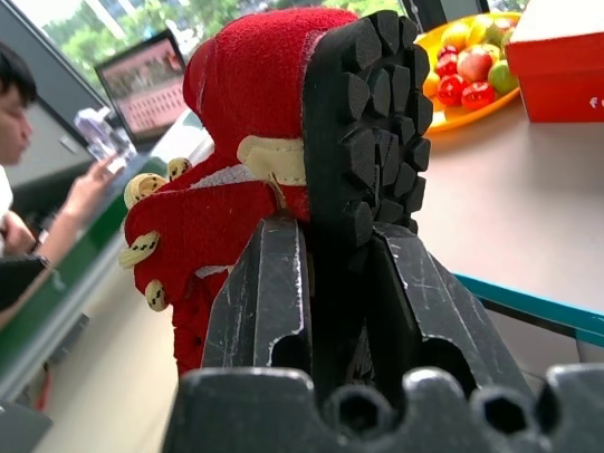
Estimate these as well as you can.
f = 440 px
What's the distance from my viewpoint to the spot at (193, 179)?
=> The camera is separated from the spot at (193, 179) by 12.5 cm.
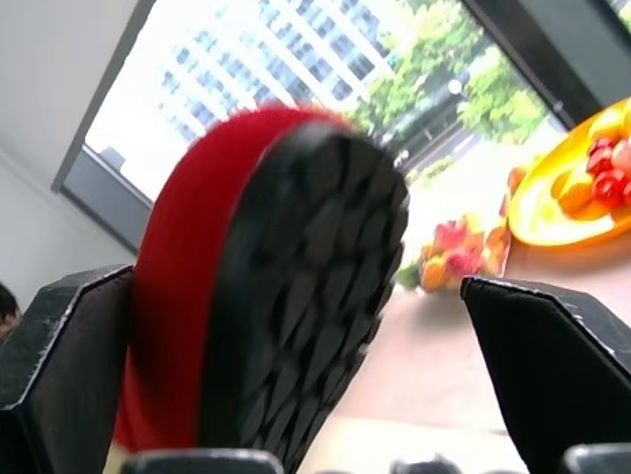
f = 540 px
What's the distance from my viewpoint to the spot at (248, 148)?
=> The camera is separated from the spot at (248, 148) by 9.1 cm.
